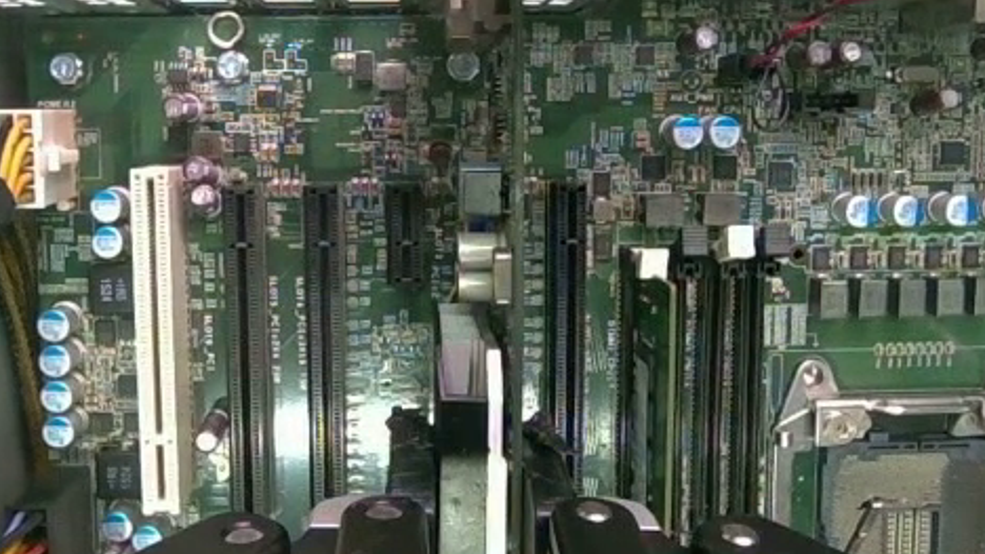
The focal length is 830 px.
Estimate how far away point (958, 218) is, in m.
0.213
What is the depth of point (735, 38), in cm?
21.1
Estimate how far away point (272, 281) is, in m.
0.213
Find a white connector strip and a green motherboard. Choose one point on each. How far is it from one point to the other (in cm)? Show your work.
White connector strip: pixel (156, 186), depth ~ 19.9 cm
Green motherboard: pixel (830, 378), depth ~ 21.9 cm
Gap across the image ~ 17.9 cm
Depth gap = 21.9 - 19.9 = 2.0 cm
Distance = sqrt(gap across the image**2 + depth gap**2) = sqrt(17.9**2 + 2.0**2) = 18.0 cm
